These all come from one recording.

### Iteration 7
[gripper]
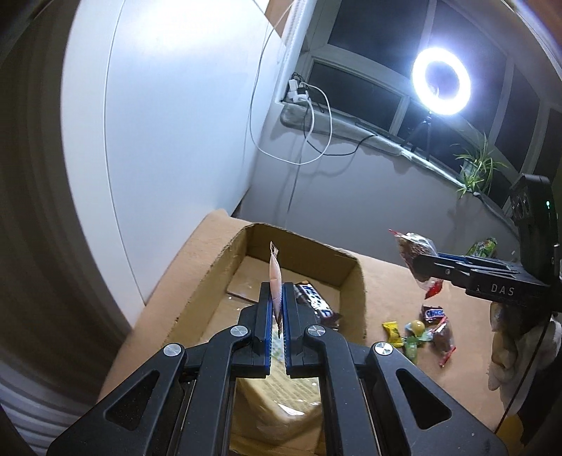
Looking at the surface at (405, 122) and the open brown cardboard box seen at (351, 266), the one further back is the surface at (405, 122).
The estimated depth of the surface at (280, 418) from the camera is 0.103 metres.
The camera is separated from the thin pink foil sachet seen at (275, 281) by 0.120 metres.
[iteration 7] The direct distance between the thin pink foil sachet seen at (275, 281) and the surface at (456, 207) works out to 0.947 metres.

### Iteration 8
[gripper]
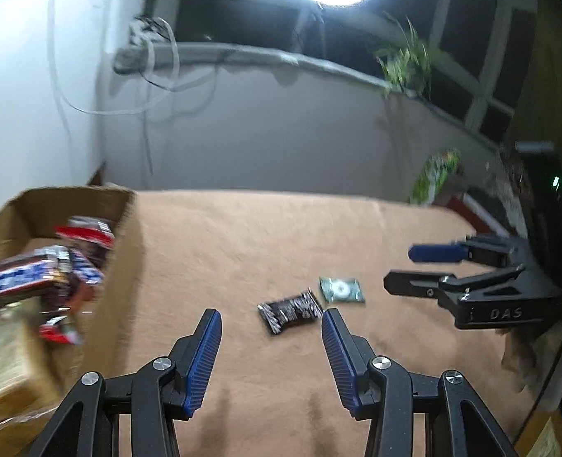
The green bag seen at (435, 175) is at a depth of 0.824 metres.

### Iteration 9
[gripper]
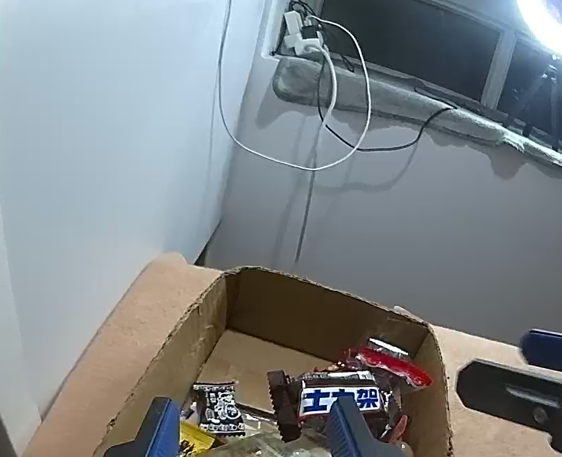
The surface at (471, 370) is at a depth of 0.134 metres.
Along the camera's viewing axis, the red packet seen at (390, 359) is 0.265 metres out.
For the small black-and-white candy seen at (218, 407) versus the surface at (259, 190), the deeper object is the surface at (259, 190).
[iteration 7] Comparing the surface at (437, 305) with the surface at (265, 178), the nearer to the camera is the surface at (437, 305).

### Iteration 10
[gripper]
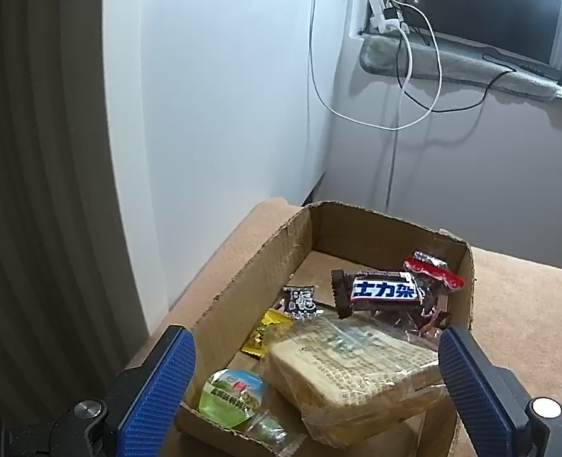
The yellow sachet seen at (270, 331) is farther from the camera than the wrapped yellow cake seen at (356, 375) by 0.102 metres.
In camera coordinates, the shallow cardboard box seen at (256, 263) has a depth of 0.303 metres.
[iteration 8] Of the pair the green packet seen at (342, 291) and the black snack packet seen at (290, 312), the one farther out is the green packet.
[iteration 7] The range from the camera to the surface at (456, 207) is 0.675 metres.
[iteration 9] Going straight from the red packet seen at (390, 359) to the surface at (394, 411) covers 0.041 metres.
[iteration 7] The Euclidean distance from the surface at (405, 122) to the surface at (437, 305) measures 1.323 metres.
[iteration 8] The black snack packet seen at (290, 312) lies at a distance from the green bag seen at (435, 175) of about 0.894 metres.
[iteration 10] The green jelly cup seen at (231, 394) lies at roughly 0.233 metres from the camera.
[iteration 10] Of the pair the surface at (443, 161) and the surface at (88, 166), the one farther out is the surface at (443, 161).
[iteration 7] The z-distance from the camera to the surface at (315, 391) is 0.123 metres.
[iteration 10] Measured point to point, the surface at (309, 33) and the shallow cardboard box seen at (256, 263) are 0.391 metres apart.
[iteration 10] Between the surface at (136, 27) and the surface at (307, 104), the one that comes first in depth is the surface at (136, 27).
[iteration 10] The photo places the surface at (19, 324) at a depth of 0.299 metres.
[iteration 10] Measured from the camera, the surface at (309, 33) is 0.525 metres away.
